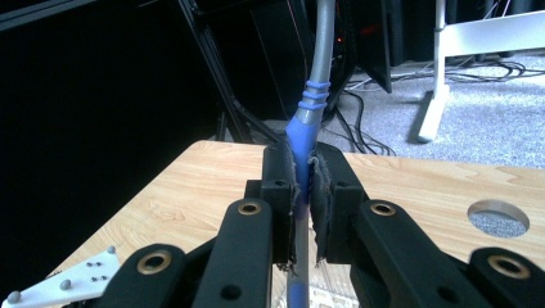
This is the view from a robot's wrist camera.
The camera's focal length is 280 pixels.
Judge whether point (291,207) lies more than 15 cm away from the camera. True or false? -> False
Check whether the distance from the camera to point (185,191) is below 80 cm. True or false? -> True
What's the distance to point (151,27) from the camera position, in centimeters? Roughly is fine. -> The camera is 115 cm from point (151,27).
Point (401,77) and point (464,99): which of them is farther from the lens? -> That would be point (401,77).
